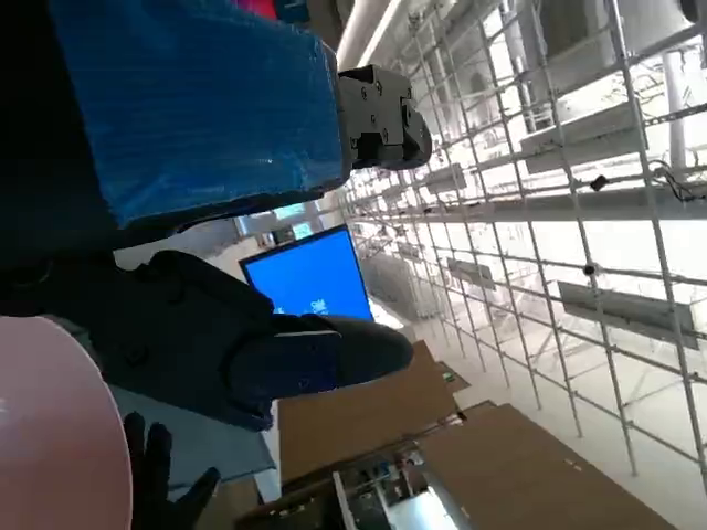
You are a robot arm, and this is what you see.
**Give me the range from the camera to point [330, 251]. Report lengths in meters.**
1.3

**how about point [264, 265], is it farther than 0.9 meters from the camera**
Yep

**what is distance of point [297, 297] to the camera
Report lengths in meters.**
1.4

